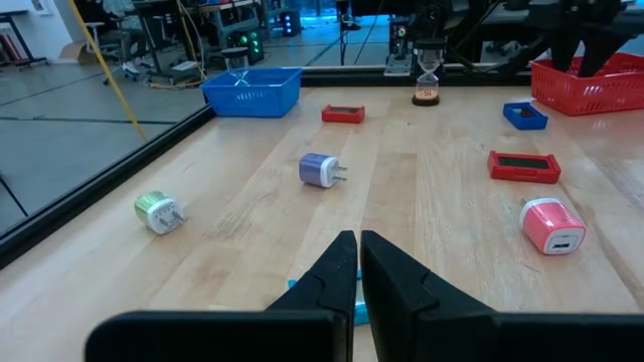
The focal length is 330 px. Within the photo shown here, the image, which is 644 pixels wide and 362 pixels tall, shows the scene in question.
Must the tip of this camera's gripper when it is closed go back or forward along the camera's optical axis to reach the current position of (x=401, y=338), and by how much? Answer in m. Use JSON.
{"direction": "back", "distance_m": 0.043}

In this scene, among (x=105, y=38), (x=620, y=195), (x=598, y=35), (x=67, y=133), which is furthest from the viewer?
(x=105, y=38)

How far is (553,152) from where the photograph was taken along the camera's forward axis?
377mm

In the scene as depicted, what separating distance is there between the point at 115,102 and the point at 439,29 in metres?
3.989

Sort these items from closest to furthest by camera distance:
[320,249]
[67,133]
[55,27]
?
[320,249], [67,133], [55,27]

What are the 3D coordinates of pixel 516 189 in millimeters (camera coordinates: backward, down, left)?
(-323, 5, -192)

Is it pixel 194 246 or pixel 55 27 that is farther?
pixel 55 27

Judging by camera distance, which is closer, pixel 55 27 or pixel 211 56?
pixel 211 56

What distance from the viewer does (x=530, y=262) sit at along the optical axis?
0.800 ft

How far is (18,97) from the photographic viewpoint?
4040 mm

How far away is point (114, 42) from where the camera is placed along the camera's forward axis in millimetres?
3870

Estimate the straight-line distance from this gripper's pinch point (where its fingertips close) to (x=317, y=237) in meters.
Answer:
0.181

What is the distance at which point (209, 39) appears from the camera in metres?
4.092

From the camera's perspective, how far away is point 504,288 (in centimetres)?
22.7

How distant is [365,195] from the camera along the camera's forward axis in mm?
336

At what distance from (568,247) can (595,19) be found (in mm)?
361

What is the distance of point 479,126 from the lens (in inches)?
17.96

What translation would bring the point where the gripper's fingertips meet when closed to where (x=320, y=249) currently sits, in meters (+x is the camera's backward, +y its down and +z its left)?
(-0.166, 0.036, 0.014)

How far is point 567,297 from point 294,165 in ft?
0.957

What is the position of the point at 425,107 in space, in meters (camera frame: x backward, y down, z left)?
(-0.534, -0.128, -0.165)

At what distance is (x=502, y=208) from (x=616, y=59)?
413 mm

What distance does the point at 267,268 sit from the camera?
26.1 centimetres

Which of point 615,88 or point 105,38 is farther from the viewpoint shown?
point 105,38

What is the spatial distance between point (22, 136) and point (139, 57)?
1.800 metres

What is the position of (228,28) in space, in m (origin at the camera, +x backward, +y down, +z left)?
(-4.010, -1.933, 1.184)

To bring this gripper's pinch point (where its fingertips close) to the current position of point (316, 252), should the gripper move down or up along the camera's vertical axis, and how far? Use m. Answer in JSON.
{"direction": "down", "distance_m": 0.038}

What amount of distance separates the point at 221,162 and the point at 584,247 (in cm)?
38.9
